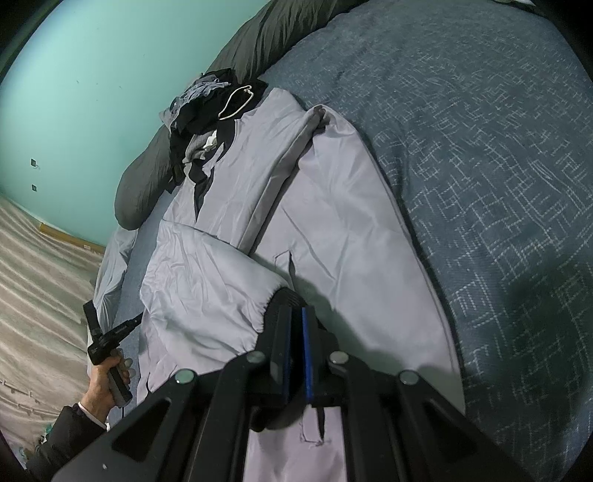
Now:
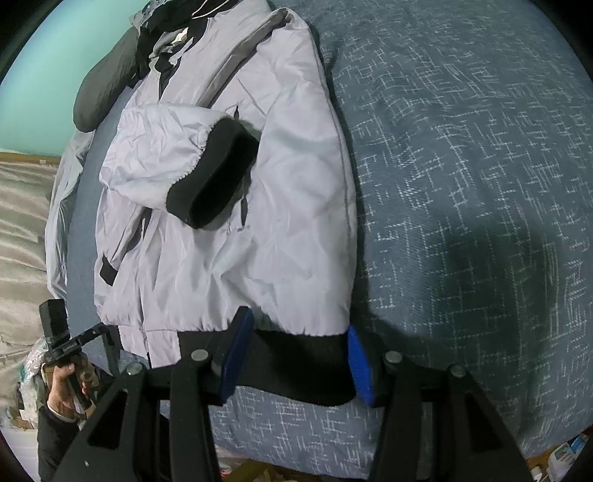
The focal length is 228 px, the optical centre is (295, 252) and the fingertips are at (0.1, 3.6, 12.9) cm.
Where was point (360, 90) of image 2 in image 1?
[449, 230]
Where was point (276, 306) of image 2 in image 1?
out of view
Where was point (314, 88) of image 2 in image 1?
[400, 243]
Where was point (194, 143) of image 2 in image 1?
[245, 318]
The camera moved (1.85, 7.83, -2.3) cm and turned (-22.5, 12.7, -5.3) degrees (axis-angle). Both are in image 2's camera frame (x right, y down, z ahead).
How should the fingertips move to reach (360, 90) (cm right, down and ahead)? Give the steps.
In image 1: (449, 230)
Lens distortion: too large to triangulate
Depth ~ 14.3 cm
Right of the camera ~ 5.2 cm
Down from the camera ~ -12.9 cm
From the fingertips = (right, down, depth) - fingertips = (5.2, -12.9, 14.3) - (0.1, 3.6, 12.9) = (5.1, -16.5, 1.4) cm
Between the fingers? no
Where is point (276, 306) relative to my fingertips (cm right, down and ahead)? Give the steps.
In image 1: out of view, so can't triangulate
Depth ~ 12.5 cm
Right of the camera = (x - centre x) * depth / focal length = (276 - 295) * 12.5 / 228 = -1.0 cm
Down from the camera = (y - centre y) * depth / focal length = (306 - 252) * 12.5 / 228 = 3.0 cm
From the fingertips = (right, down, depth) - fingertips = (-1.0, 3.0, 12.5) - (0.1, 3.6, 12.9) = (-1.1, -0.6, -0.4) cm
Between the fingers? yes
